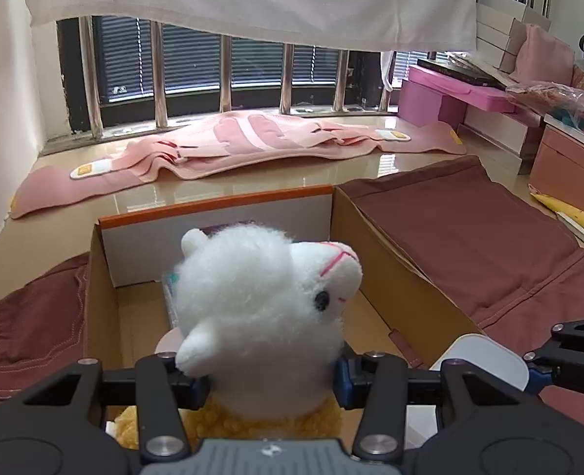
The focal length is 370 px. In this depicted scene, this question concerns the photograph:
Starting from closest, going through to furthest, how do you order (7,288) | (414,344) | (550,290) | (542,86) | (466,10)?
(414,344) → (7,288) → (550,290) → (542,86) → (466,10)

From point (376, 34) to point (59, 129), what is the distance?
2.318 ft

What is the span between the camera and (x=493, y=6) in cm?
69.5

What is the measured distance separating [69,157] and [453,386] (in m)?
0.698

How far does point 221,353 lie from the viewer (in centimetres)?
9.5

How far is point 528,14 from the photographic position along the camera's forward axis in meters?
0.628

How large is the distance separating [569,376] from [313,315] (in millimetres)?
138

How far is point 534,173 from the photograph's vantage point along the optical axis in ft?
1.893

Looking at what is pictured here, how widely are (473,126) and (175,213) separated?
28.49 inches

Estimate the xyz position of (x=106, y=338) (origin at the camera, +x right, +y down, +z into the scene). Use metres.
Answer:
(-0.126, 0.068, 0.220)

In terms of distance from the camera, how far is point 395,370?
9.6cm

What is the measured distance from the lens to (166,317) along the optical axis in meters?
0.286

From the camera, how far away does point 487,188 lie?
0.552m

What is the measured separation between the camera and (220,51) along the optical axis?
0.640m

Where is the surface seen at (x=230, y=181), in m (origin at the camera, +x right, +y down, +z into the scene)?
(-0.086, -0.080, 0.508)

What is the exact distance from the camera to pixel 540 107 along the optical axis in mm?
540

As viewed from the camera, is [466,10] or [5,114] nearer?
[5,114]

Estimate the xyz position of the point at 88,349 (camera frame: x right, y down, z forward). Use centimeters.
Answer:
(-11.1, 6.1, 17.1)

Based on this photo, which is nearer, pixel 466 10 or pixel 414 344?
pixel 414 344

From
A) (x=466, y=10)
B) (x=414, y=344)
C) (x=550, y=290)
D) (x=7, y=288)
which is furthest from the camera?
(x=466, y=10)

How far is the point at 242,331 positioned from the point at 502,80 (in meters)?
0.843

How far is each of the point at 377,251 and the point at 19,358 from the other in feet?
1.026
